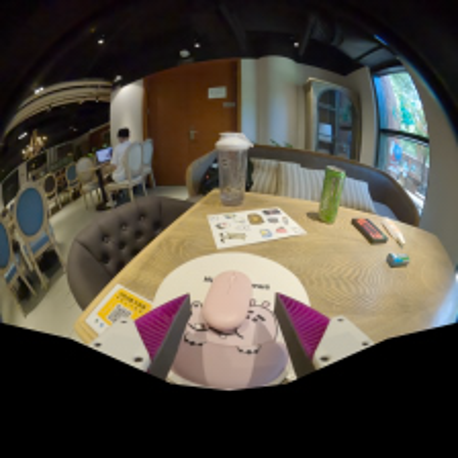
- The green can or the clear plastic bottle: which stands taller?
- The clear plastic bottle.
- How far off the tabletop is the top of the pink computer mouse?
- Roughly 2.6 centimetres.
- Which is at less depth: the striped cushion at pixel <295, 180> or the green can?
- The green can.
